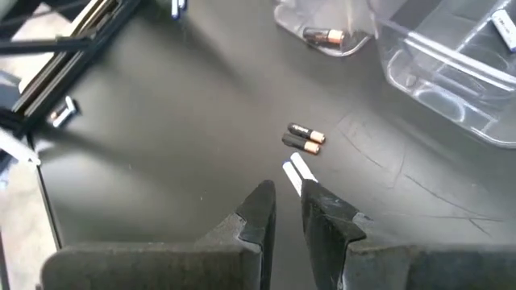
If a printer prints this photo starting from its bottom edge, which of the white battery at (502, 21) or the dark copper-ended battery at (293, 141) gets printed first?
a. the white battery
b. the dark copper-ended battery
b
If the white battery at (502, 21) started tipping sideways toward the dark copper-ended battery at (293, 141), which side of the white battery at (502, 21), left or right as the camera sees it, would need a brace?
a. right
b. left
b
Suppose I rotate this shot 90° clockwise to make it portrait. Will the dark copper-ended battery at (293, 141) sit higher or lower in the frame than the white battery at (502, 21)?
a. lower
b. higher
b
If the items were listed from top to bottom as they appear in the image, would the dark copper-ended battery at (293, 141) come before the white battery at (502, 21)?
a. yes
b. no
b
